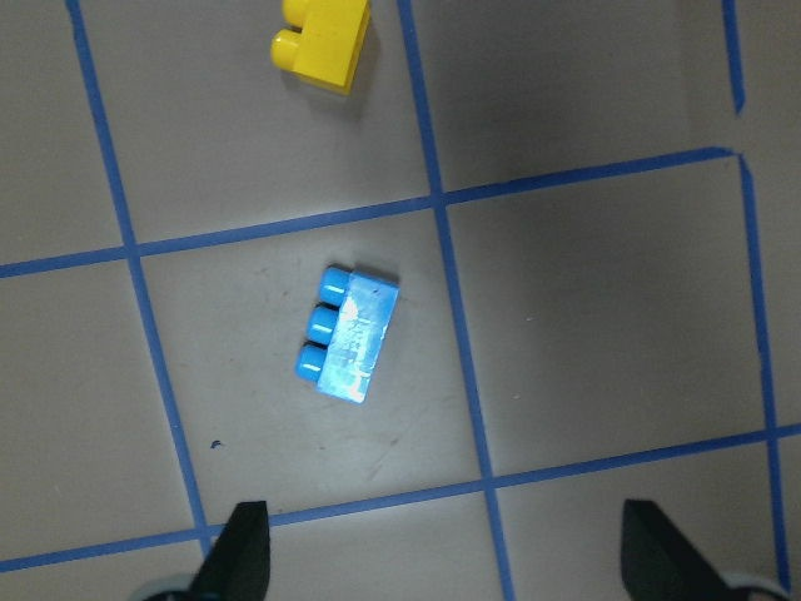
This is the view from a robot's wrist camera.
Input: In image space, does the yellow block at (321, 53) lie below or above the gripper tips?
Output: In the image, the yellow block at (321, 53) is above the gripper tips.
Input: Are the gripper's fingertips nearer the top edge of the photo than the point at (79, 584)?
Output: Yes.
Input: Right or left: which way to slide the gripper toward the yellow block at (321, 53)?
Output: Left, that's it.
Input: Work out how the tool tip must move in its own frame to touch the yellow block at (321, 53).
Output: It's 2.8 inches left, 7.9 inches up and 10.3 inches forward.
